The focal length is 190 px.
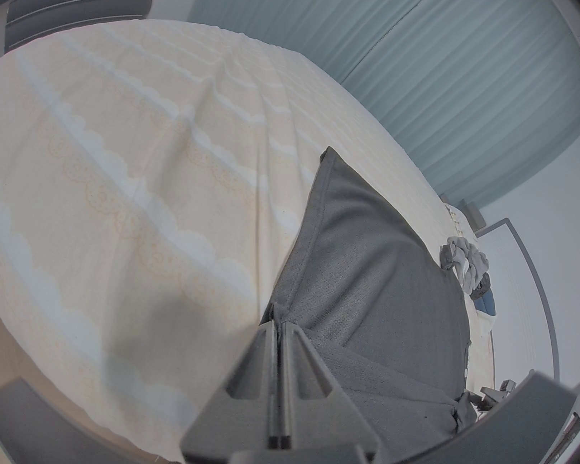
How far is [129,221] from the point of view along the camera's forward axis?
7.9 cm

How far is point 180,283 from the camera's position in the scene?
0.086 m

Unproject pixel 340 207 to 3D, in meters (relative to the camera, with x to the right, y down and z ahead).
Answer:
(0.056, -0.027, 0.202)

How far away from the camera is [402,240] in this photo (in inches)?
10.74

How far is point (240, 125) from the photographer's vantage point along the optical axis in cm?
17.2

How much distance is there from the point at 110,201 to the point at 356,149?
406 millimetres

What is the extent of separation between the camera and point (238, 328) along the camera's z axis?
9.5 centimetres

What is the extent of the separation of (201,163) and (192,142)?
0.075ft

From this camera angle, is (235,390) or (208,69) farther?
(208,69)

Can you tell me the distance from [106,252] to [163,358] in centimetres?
5.9

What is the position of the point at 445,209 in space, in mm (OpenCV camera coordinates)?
(1142, -160, 1141)

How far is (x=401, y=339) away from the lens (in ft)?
0.559

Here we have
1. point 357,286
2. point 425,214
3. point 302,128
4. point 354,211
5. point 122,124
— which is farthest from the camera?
point 425,214

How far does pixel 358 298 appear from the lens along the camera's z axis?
0.504 ft

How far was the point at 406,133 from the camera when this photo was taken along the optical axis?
1.256 m

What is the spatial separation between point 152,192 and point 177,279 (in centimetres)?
5.5

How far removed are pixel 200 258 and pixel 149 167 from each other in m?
0.069

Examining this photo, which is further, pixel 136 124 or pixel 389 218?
pixel 389 218

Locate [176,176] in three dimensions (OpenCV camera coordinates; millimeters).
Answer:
(-75, -37, 108)

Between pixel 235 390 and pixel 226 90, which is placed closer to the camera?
pixel 235 390

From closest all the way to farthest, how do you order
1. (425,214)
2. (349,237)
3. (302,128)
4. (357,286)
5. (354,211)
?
(357,286) < (349,237) < (354,211) < (302,128) < (425,214)

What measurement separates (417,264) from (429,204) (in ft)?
1.823

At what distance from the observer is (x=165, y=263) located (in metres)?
0.085
